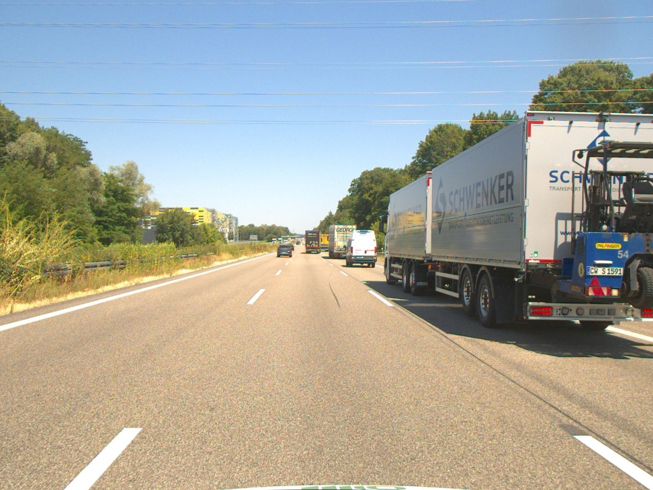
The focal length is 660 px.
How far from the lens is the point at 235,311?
49.8 ft

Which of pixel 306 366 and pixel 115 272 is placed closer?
pixel 306 366

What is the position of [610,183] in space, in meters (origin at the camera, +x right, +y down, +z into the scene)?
(4.14, -0.85, 9.63)

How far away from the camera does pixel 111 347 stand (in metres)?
9.88

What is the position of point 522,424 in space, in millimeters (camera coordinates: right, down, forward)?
(1731, 1511, 5847)

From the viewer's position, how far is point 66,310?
49.2 feet

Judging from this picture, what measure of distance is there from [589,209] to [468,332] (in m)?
3.35

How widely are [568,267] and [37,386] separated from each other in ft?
23.3

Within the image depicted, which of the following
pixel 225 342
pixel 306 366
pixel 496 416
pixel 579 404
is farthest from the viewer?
pixel 225 342

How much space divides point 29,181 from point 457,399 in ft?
239

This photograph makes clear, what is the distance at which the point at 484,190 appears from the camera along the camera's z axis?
12.9m

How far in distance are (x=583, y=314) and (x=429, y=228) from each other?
9.15m

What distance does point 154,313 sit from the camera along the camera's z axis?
48.0ft

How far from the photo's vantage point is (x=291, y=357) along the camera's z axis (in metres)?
9.29

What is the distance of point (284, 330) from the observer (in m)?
11.9

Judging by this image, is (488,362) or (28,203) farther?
(28,203)

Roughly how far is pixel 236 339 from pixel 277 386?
3803mm

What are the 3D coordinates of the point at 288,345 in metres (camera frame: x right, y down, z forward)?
(-0.61, 1.52, 10.49)

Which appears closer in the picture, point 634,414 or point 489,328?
point 634,414

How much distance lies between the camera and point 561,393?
7074 millimetres

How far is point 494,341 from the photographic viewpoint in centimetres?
1087

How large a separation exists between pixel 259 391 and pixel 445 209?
1025cm

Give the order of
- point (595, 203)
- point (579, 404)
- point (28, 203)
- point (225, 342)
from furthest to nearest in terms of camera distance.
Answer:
point (28, 203), point (225, 342), point (595, 203), point (579, 404)
